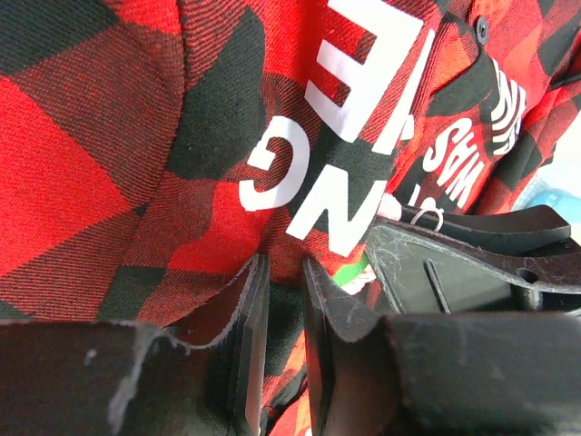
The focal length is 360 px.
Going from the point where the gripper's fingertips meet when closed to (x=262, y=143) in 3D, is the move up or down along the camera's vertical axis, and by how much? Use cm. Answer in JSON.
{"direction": "up", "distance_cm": 4.2}

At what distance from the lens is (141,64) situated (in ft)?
0.25

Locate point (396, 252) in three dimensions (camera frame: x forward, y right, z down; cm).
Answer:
(16.2, 4.8, 1.5)

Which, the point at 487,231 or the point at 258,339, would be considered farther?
the point at 487,231

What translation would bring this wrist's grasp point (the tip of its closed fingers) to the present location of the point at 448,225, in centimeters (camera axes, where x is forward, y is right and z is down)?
(3.1, 8.3, -1.5)

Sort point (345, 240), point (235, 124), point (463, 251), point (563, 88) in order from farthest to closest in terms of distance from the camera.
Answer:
1. point (563, 88)
2. point (463, 251)
3. point (345, 240)
4. point (235, 124)

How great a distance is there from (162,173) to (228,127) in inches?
0.83

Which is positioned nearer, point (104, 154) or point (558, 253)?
point (104, 154)

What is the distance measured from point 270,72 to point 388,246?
0.10m

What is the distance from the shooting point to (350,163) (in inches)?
4.41

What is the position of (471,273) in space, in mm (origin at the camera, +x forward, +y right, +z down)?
(166, 84, 25)

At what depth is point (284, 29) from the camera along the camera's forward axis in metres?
0.09

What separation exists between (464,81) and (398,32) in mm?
84

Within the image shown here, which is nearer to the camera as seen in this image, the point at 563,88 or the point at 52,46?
the point at 52,46

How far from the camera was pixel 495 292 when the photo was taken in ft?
0.56

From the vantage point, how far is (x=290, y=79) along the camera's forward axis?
0.10 meters

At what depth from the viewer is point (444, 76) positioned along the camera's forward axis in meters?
0.15

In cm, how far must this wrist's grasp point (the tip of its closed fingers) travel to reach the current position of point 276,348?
3.9

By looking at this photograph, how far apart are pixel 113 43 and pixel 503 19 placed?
19.0 centimetres

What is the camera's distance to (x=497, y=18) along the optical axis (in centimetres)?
17.3

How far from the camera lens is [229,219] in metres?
0.12

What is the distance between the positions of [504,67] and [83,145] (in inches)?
8.98

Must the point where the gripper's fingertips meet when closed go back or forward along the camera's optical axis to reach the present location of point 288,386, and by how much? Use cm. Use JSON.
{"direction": "forward", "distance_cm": 6.9}

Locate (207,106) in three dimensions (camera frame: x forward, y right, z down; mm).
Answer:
(87, -21, -28)

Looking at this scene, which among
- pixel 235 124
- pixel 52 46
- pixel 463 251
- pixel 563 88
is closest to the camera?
pixel 52 46

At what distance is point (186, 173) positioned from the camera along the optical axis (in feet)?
0.31
